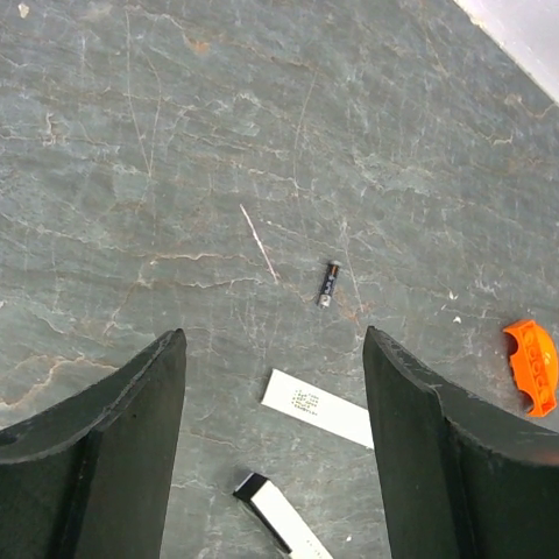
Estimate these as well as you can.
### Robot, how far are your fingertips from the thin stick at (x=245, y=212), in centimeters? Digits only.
26.7

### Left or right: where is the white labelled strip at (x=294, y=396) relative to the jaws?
right

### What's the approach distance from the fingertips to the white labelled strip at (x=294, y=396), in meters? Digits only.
0.104

